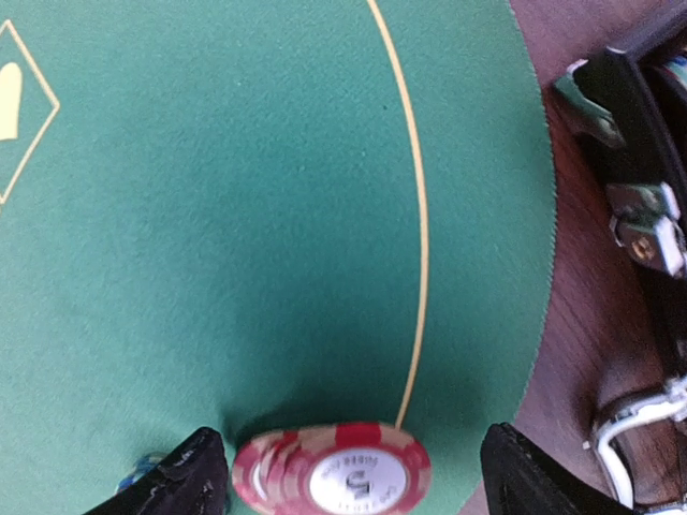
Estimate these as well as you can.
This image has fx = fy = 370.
(1) Give me the depth of the red chip at (335, 470). Tell me briefly.
Solution: Roughly 81mm from the viewpoint.
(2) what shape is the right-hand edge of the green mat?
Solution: it's rounded, bulging out in a smooth curve.
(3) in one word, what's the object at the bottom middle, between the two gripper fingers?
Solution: chip
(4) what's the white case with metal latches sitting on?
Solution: the case is black, and it's on a brown surface
